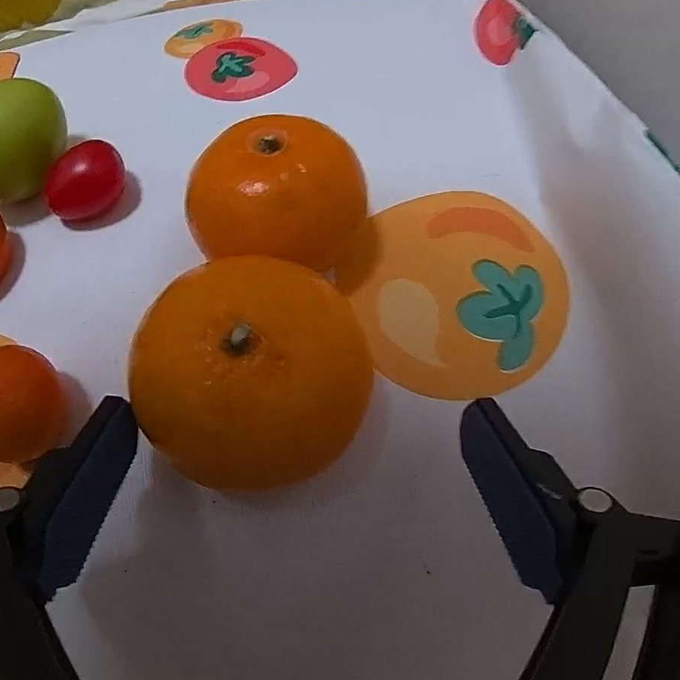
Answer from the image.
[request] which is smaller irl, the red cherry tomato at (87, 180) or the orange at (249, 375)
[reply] the red cherry tomato
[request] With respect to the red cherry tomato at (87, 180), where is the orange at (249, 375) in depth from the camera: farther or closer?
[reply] closer
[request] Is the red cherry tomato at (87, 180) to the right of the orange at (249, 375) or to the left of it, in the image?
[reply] left
